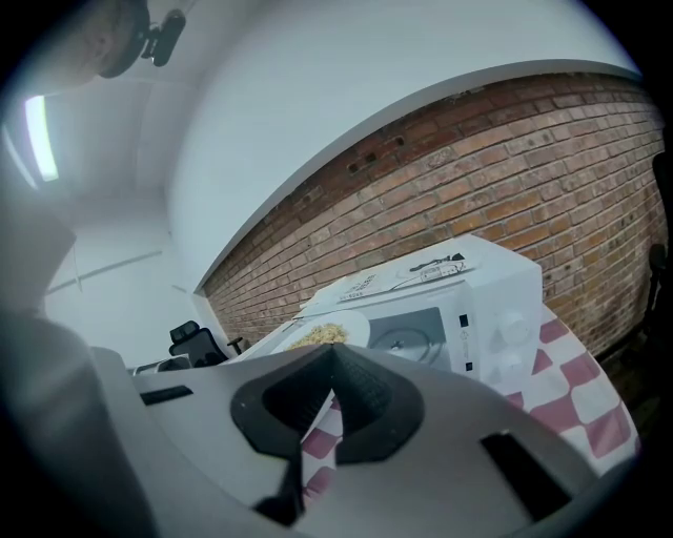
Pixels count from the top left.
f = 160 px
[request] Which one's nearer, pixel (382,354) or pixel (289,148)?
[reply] pixel (382,354)
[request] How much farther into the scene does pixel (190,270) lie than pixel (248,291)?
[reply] about 27.5cm
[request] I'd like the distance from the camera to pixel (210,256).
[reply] about 100.7cm
